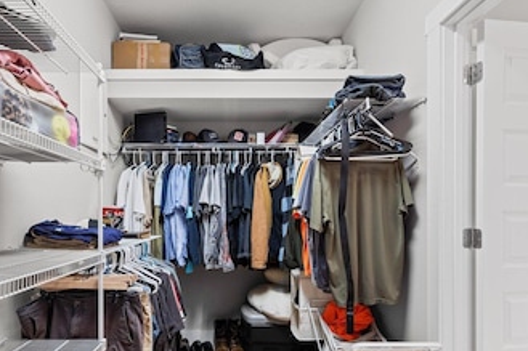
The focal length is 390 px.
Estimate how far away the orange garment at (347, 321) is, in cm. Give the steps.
Edge pixels: (321, 318), (374, 318)
Actual size ≈ 29.3 cm
Size in the image = 374 - 321 = 53 px
Distance = focal length × actual size / size in the image = 390 × 29.3 / 53 = 215.6 cm
